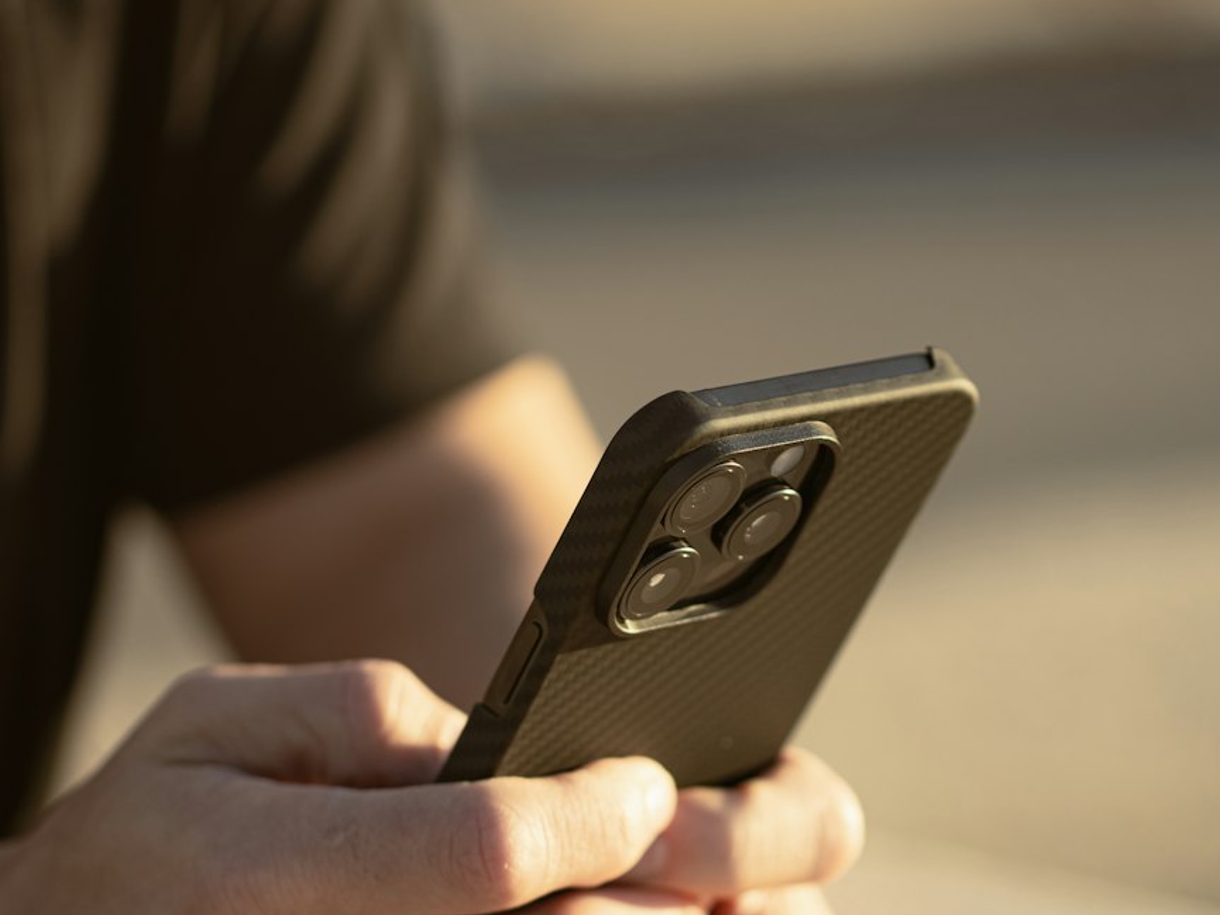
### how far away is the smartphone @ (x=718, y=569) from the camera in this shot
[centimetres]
The camera is 50.6 centimetres from the smartphone @ (x=718, y=569).

